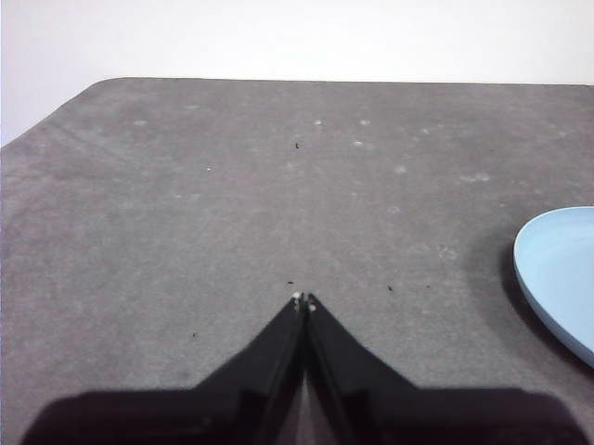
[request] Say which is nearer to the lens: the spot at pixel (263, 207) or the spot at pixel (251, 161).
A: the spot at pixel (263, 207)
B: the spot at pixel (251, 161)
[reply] A
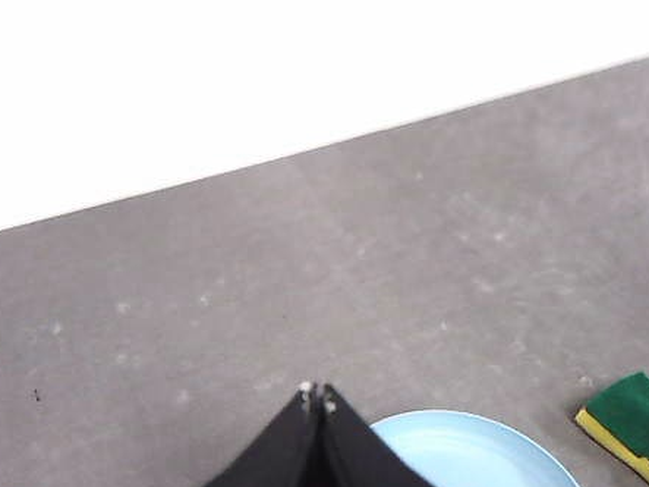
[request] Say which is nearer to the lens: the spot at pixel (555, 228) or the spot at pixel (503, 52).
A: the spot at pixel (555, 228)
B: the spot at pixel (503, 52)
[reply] A
